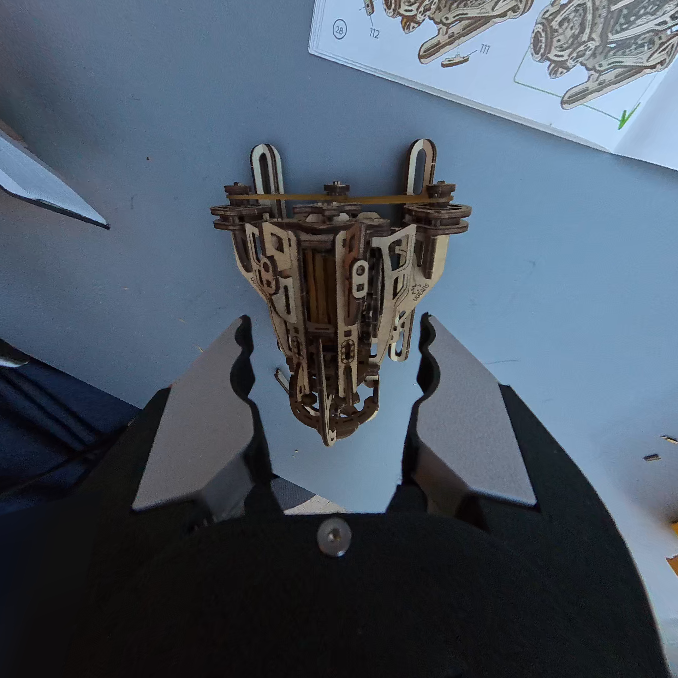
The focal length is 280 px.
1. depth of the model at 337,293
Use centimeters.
11.6
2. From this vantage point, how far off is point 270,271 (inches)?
4.6
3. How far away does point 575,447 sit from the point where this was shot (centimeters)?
24.4
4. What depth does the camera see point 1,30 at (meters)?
0.149
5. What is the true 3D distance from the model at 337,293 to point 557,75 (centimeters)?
13.2
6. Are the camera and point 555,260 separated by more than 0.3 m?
No.
